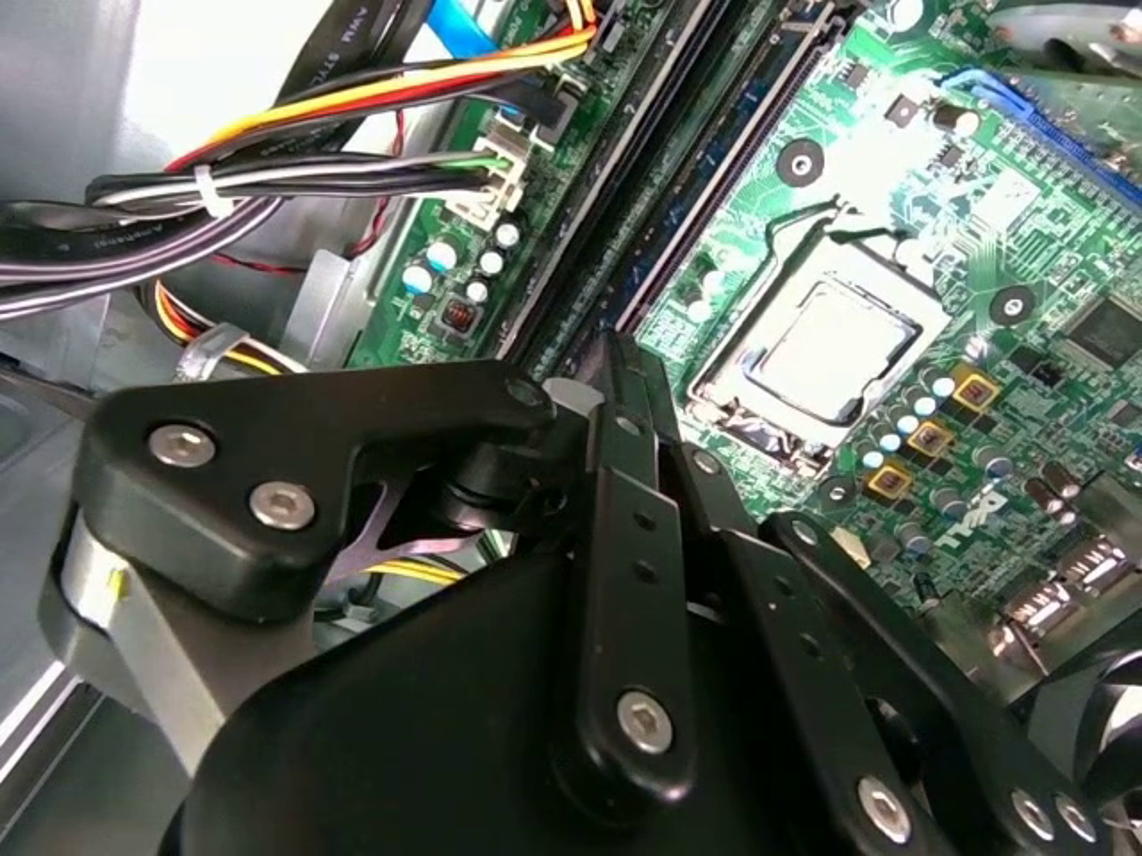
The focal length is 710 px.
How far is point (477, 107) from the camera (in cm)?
17.4
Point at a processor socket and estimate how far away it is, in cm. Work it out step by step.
Location: (834, 321)
Edges: (779, 429), (885, 235)
Size in pixels = sqrt((885 - 779)^2 + (429 - 235)^2) = 221 px
Actual size ≈ 6.1 cm
Distance = focal length * actual size / size in pixels = 710 * 6.1 / 221 = 19.6 cm
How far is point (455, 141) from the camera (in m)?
0.18
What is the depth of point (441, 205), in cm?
18.7
